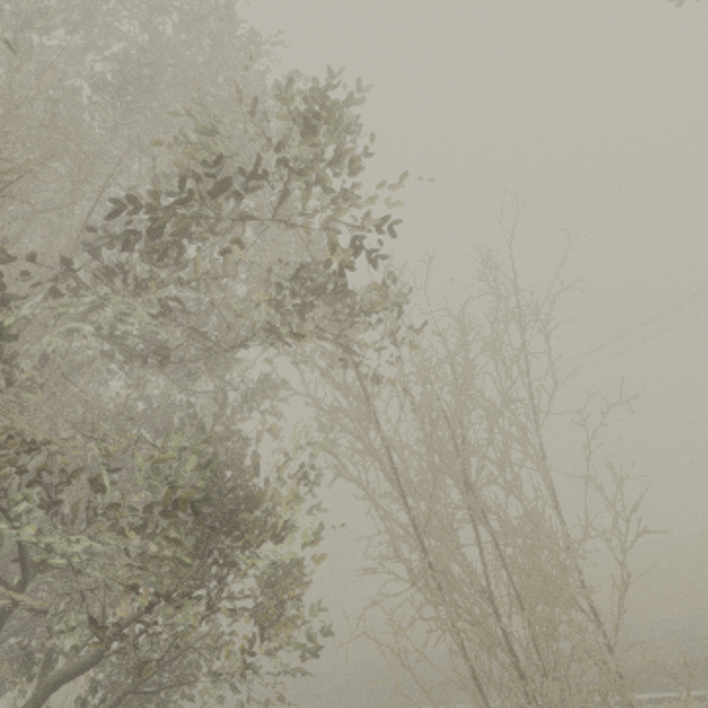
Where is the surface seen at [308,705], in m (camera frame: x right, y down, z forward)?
(-1.82, 13.89, 27.42)

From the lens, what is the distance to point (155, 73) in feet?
36.1

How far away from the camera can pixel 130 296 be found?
24.0ft

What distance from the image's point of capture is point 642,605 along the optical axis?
2593cm

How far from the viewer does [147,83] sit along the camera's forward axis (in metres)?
10.0

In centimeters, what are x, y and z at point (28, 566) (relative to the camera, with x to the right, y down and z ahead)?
(-424, 267, 869)

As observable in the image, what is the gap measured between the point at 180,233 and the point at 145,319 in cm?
149

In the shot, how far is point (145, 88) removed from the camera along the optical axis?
33.2 feet

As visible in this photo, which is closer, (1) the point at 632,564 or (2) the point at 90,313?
(2) the point at 90,313

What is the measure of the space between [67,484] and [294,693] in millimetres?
26837

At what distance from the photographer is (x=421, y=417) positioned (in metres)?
11.4

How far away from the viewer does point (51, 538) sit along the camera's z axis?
7315mm

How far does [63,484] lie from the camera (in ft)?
24.0

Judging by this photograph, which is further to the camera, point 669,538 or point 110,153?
point 669,538

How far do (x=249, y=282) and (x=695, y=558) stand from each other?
98.1 feet

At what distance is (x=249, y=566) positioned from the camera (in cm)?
838

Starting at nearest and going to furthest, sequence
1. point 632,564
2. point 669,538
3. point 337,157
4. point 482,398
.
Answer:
point 337,157
point 482,398
point 632,564
point 669,538

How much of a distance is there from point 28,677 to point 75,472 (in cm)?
541

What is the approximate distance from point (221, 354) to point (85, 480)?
5.12 metres

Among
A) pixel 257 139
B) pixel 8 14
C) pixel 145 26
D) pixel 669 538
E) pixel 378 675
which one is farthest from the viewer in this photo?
pixel 669 538

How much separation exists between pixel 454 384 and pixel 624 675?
5.67 m

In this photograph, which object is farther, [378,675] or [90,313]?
[378,675]

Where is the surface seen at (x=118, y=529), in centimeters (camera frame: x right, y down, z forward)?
(-283, 203, 795)
